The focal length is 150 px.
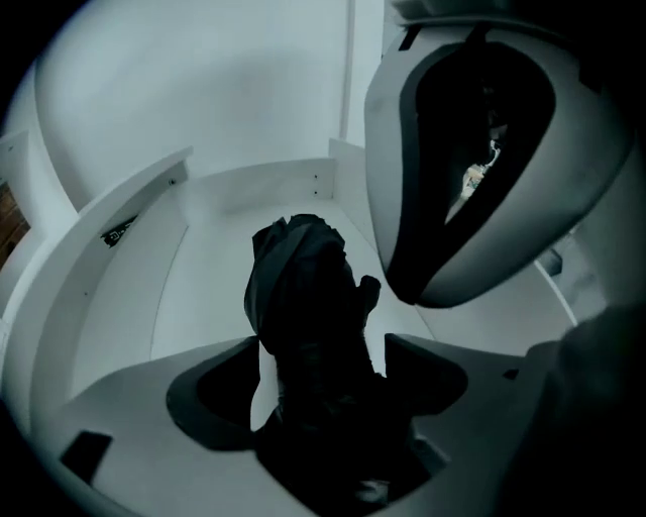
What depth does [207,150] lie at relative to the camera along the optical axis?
0.307 m

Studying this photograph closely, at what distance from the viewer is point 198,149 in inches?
11.56

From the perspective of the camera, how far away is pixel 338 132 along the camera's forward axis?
39.6cm

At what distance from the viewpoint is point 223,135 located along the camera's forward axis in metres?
0.299

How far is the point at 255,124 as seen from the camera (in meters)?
0.311

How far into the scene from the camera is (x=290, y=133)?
360 millimetres

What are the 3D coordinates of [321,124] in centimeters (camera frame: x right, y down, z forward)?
(-0.5, -40.2, 36.5)

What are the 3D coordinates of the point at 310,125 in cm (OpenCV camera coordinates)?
(-3.8, -39.2, 35.9)

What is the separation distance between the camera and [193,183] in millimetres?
192

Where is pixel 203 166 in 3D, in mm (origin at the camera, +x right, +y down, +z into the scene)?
(-346, -271, 330)

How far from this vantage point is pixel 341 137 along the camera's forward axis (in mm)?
411

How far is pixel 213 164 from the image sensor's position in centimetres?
34.0
